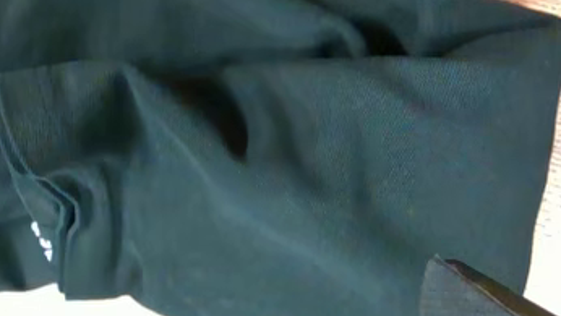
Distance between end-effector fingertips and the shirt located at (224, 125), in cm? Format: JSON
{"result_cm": 10.5}
